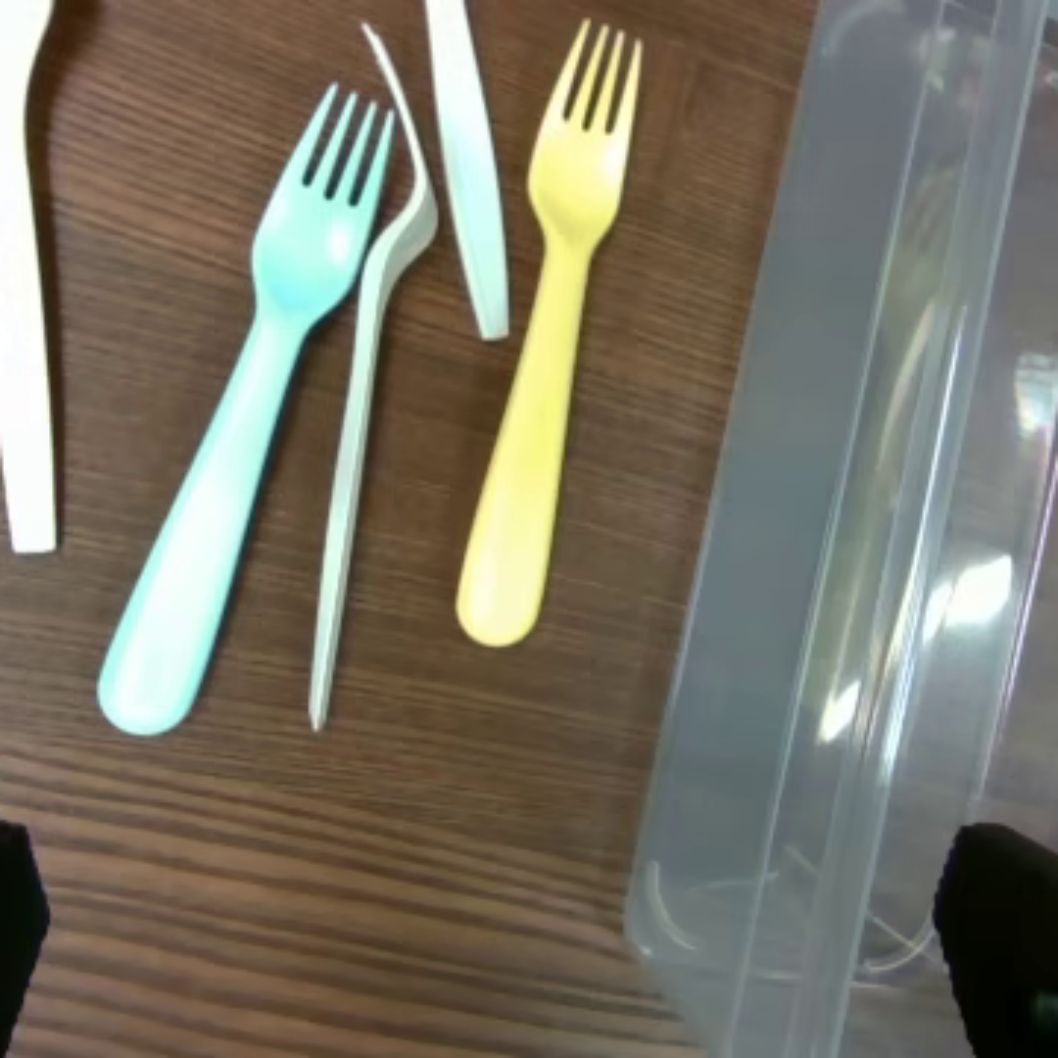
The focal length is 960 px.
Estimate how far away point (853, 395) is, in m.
0.278
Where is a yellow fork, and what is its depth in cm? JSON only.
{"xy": [577, 171], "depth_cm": 24.9}
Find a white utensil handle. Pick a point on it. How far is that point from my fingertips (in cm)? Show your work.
Where the fingertips would meet: pixel (488, 868), depth: about 9.5 cm
White utensil handle: pixel (16, 298), depth: about 21.5 cm
Forward = object depth - fingertip depth = 21.5 - 9.5 = 12.0 cm
Right of the fingertips: about -10.8 cm
Down from the fingertips: about -8.6 cm
Straight-line distance = sqrt(forward^2 + right^2 + down^2) = sqrt(12.0^2 + (-10.8)^2 + (-8.6)^2) = 18.3 cm
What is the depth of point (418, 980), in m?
0.246
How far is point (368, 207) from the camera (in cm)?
23.4
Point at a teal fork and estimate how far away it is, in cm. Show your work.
Position in the image: (315, 221)
Edge pixels: (137, 733), (349, 135)
Apparent size = sqrt((349 - 137)^2 + (733 - 135)^2) = 634 px
Actual size: about 15.4 cm
Distance from the camera = focal length * actual size / apparent size = 960 * 15.4 / 634 = 23.3 cm
